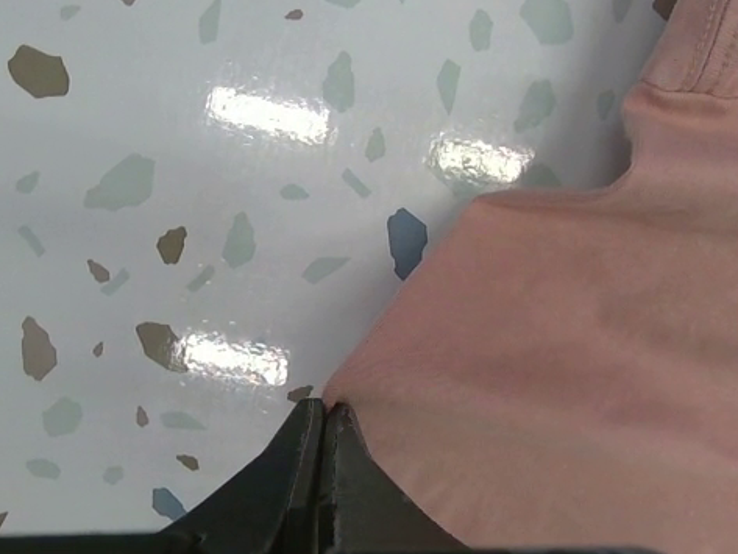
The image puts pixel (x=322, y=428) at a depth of 0.12 meters.
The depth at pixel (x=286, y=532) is 0.07 meters.
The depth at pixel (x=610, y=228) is 0.18 meters.
